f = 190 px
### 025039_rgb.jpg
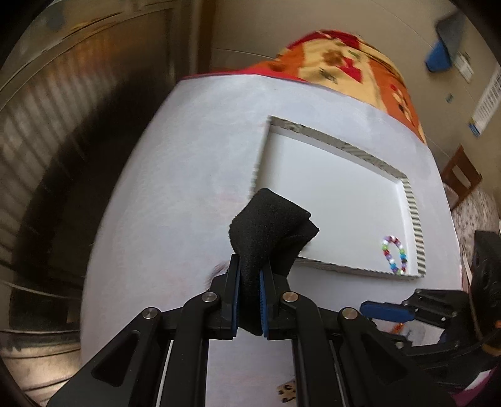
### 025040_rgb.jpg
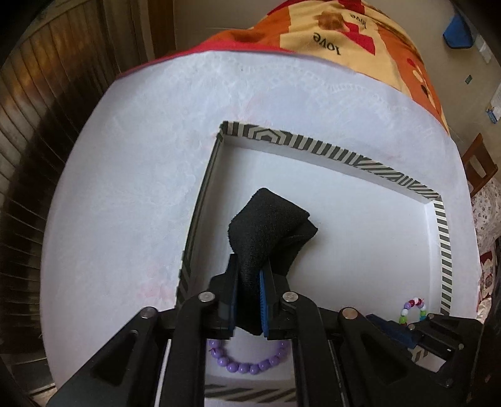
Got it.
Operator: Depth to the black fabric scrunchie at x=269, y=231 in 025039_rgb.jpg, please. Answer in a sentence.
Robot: From the lens, the black fabric scrunchie at x=269, y=231 in 025039_rgb.jpg is about 0.12 meters away.
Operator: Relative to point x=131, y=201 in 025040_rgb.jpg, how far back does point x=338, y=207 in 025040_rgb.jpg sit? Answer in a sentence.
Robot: Depth-wise, point x=338, y=207 in 025040_rgb.jpg exceeds point x=131, y=201 in 025040_rgb.jpg by 0.03 meters.
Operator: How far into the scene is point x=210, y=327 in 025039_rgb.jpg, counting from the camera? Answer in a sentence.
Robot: In camera coordinates, point x=210, y=327 in 025039_rgb.jpg has a depth of 0.07 meters.
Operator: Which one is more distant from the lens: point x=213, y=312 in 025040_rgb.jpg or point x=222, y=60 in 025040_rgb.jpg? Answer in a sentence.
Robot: Between point x=213, y=312 in 025040_rgb.jpg and point x=222, y=60 in 025040_rgb.jpg, the more distant from the lens is point x=222, y=60 in 025040_rgb.jpg.
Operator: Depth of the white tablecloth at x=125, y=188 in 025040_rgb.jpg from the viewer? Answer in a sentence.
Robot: Along the camera's viewing axis, the white tablecloth at x=125, y=188 in 025040_rgb.jpg is 0.16 meters out.
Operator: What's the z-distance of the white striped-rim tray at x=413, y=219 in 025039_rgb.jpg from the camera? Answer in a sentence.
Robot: The distance between the lens and the white striped-rim tray at x=413, y=219 in 025039_rgb.jpg is 0.28 meters.
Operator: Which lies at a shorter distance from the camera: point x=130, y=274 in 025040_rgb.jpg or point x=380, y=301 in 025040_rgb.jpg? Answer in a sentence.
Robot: Of point x=380, y=301 in 025040_rgb.jpg and point x=130, y=274 in 025040_rgb.jpg, the one nearer the lens is point x=130, y=274 in 025040_rgb.jpg.
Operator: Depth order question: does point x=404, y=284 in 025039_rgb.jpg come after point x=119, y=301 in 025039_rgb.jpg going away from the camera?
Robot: Yes
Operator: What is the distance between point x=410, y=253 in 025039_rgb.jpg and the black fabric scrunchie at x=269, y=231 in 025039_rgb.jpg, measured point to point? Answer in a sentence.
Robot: Taking depth into account, point x=410, y=253 in 025039_rgb.jpg and the black fabric scrunchie at x=269, y=231 in 025039_rgb.jpg are 0.33 meters apart.
